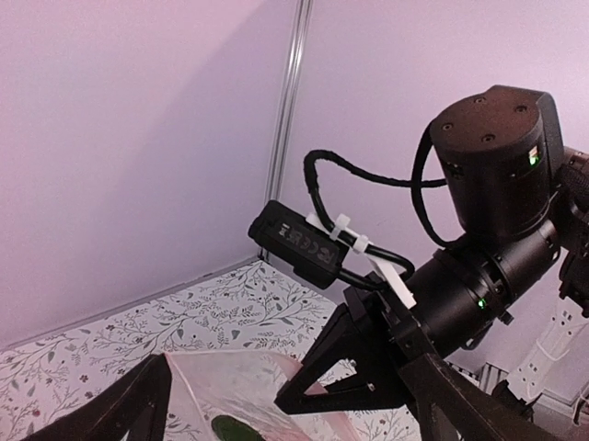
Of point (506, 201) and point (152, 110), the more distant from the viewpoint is point (152, 110).
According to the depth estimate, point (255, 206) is 91 cm from the camera.
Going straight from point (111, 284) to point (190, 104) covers 43 cm.
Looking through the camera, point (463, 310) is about 15 cm away.
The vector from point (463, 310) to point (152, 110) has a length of 61 cm.
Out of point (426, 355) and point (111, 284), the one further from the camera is point (111, 284).
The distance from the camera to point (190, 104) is 62 cm.
